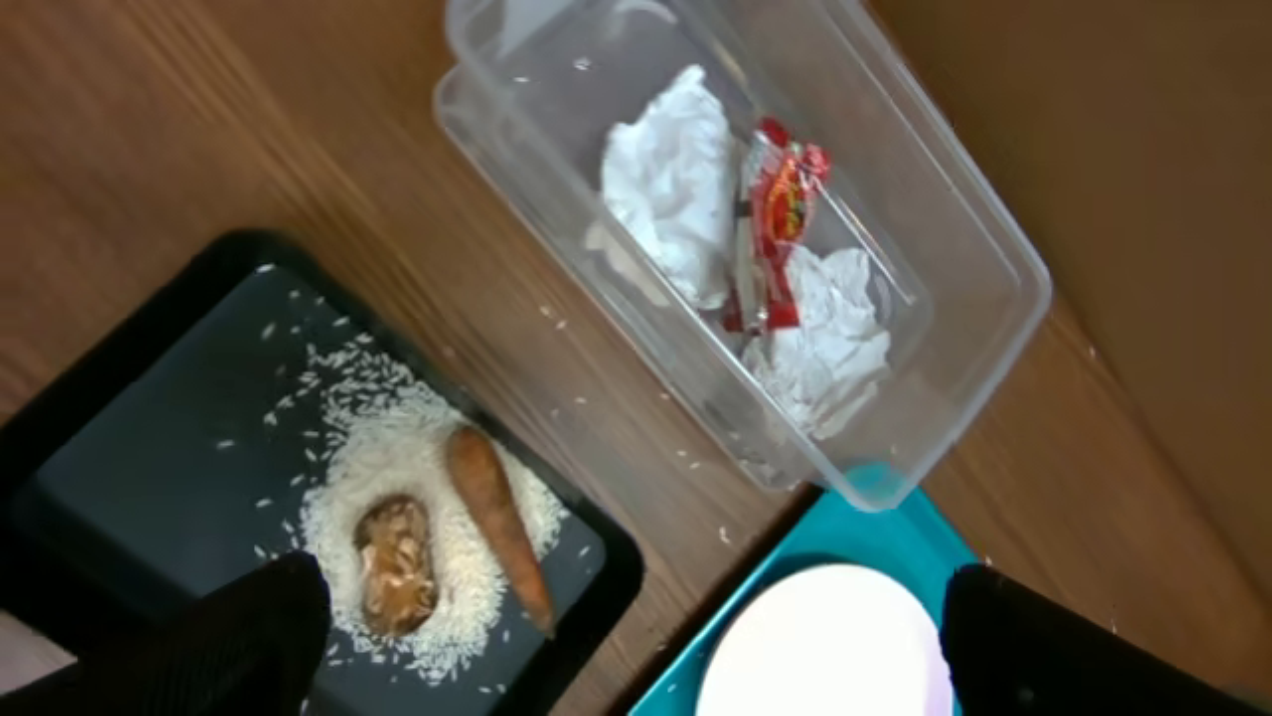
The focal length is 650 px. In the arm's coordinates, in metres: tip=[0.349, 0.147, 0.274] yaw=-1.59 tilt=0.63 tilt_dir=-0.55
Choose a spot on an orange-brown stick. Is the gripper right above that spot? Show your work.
Orange-brown stick: pixel (479, 476)
Going straight down, the gripper lands at: (467, 458)
Offset right in the image ~ 0.006 m
Offset up in the image ~ -0.009 m
Image right, in the arm's axes = (cos(yaw), sin(yaw)) = (cos(-1.59), sin(-1.59)) = (-0.019, -1.000)
Image up, in the arm's axes = (-sin(yaw), cos(yaw)) = (1.000, -0.019)
Move = offset right * image right + offset up * image up = 0.006 * (-0.019, -1.000) + (-0.009) * (1.000, -0.019) = (-0.009, -0.006) m
Target = tip + move = (0.349, 0.147) + (-0.009, -0.006) = (0.340, 0.141) m
Length of the move = sqrt((-0.009)**2 + (-0.006)**2) = 0.011 m
Lined up (within 0.02 m)? 0.011 < 0.02, so yes
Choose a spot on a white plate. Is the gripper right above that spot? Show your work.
White plate: pixel (827, 649)
Going straight down, the gripper lands at: (467, 458)
Offset right in the image ~ 0.230 m
Offset up in the image ~ -0.128 m
Image right, in the arm's axes = (cos(yaw), sin(yaw)) = (cos(-1.59), sin(-1.59)) = (-0.019, -1.000)
Image up, in the arm's axes = (-sin(yaw), cos(yaw)) = (1.000, -0.019)
Move = offset right * image right + offset up * image up = 0.230 * (-0.019, -1.000) + (-0.128) * (1.000, -0.019) = (-0.132, -0.228) m
Target = tip + move = (0.349, 0.147) + (-0.132, -0.228) = (0.217, -0.081) m
Length of the move = sqrt((-0.132)**2 + (-0.228)**2) = 0.263 m
Lined up (within 0.02 m)? 0.263 >= 0.02, so no
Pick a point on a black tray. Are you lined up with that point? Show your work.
Black tray: pixel (134, 526)
Going straight down, the gripper lands at: (467, 458)
Offset right in the image ~ -0.150 m
Offset up in the image ~ -0.032 m
Image right, in the arm's axes = (cos(yaw), sin(yaw)) = (cos(-1.59), sin(-1.59)) = (-0.019, -1.000)
Image up, in the arm's axes = (-sin(yaw), cos(yaw)) = (1.000, -0.019)
Move = offset right * image right + offset up * image up = -0.150 * (-0.019, -1.000) + (-0.032) * (1.000, -0.019) = (-0.029, 0.151) m
Target = tip + move = (0.349, 0.147) + (-0.029, 0.151) = (0.320, 0.298) m
Length of the move = sqrt((-0.029)**2 + 0.151**2) = 0.154 m
Lined up (within 0.02 m)? 0.154 >= 0.02, so no
